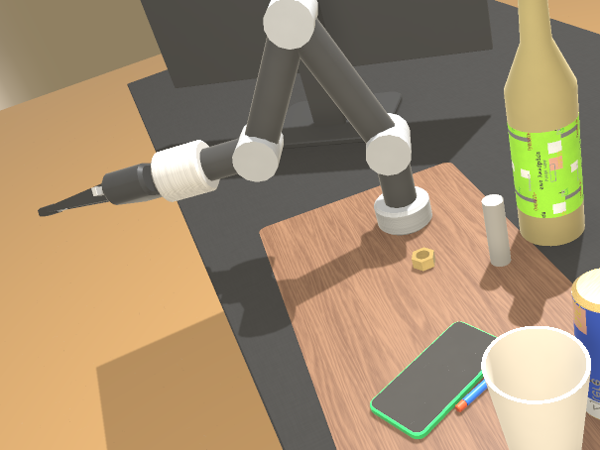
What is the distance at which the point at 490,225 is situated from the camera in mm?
765

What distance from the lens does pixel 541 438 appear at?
517 millimetres

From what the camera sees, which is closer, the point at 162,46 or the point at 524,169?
the point at 524,169

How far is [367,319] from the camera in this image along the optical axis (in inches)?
30.77

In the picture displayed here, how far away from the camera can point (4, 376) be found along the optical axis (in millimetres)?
2368

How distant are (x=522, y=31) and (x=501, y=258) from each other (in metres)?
0.251

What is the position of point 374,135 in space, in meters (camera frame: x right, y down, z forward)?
(0.089, -0.107, 0.835)

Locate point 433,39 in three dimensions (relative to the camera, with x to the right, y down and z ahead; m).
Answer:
(0.210, -0.292, 1.090)

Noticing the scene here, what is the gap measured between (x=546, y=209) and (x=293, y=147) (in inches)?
20.67

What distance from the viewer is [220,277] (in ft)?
3.063

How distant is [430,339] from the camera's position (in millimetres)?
728

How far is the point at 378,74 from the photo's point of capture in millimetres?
1370

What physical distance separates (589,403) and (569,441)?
7.3cm

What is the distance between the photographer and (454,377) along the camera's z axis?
66.5cm

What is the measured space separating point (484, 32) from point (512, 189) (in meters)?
0.285

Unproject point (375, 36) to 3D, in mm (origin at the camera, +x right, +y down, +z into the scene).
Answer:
(121, -302, 1118)

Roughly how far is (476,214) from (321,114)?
40.5 cm

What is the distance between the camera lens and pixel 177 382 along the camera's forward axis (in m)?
2.107

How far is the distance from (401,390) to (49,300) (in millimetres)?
2264

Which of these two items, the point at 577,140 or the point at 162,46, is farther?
the point at 162,46
